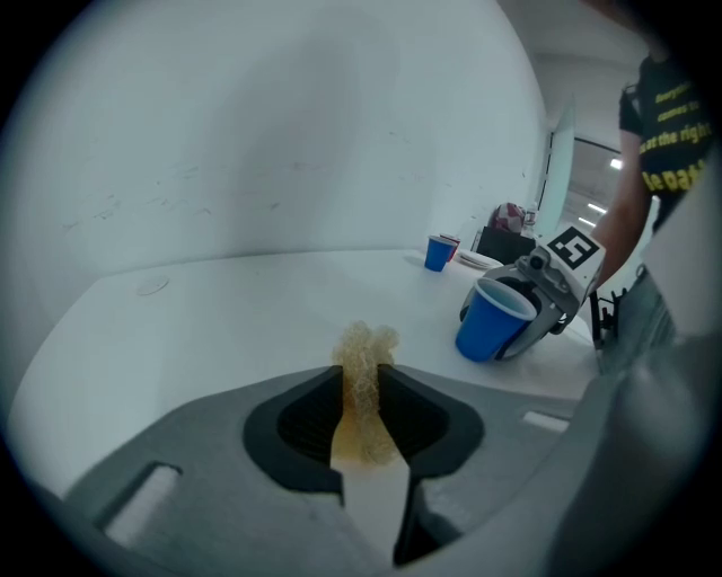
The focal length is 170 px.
the camera and the point at (454, 139) less than 30 cm apart?
1. No
2. Yes
1
I'm trying to tell which is farther from the camera, the point at (336, 280) or the point at (264, 321).
1. the point at (336, 280)
2. the point at (264, 321)
1
What distance is the point at (393, 193) from the camera at?
1. 91.9 cm
2. 20.1 cm
3. 43.0 cm
3
From the camera's viewpoint, is the point at (404, 318) closer in than the point at (337, 260)?
1. No
2. Yes
2
Along the viewing direction, how far away is the point at (388, 157)?
1. 36.9 cm
2. 19.3 cm
3. 70.6 cm
1
From the point at (404, 318), how far is the point at (264, 321)?
1. 18.5 cm
2. 9.7 cm
1
